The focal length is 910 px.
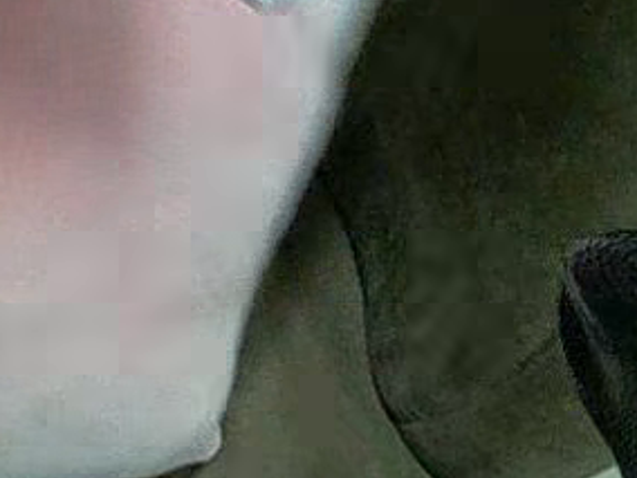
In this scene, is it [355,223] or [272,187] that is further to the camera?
[355,223]

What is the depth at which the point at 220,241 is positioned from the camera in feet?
1.168

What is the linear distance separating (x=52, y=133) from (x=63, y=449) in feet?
0.486

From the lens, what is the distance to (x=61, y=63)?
0.997 ft

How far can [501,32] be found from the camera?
539 mm

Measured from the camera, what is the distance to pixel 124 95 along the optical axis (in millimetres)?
315

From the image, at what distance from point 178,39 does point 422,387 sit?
29.4cm

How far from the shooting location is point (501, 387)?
0.502 m

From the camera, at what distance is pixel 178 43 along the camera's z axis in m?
0.313

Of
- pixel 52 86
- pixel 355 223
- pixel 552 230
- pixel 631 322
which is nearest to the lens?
pixel 631 322

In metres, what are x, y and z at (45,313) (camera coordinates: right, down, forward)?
(-0.103, 0.028, 0.337)

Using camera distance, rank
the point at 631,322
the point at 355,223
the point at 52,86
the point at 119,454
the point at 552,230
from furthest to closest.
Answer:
the point at 355,223 > the point at 552,230 > the point at 119,454 > the point at 52,86 > the point at 631,322

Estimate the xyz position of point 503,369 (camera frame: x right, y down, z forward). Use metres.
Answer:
(0.094, 0.067, 0.499)

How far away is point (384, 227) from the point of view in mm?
592

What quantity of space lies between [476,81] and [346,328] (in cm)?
16.8

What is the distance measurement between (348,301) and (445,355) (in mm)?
86

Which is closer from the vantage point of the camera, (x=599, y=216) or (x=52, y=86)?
(x=52, y=86)

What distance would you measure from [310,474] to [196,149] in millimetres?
241

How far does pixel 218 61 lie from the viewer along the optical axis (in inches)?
12.63

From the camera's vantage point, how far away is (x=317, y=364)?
1.802 ft

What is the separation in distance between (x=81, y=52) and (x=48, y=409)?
151mm

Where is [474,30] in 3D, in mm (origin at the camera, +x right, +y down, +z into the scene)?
(90, -124, 554)

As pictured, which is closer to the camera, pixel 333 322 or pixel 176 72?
pixel 176 72
